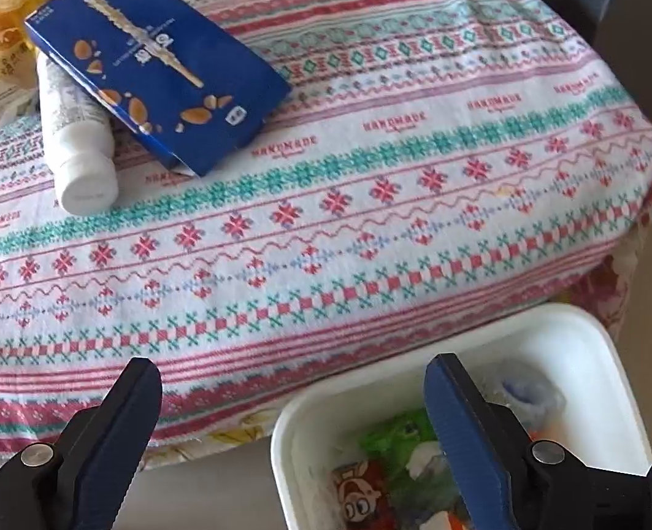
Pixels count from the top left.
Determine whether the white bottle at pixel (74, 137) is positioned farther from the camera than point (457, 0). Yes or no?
No.

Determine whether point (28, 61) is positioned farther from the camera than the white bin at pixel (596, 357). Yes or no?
Yes.

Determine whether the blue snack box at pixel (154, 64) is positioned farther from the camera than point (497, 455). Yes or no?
Yes.

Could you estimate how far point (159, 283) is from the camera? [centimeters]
Around 22.7 centimeters.

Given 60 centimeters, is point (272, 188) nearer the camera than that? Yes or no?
Yes.

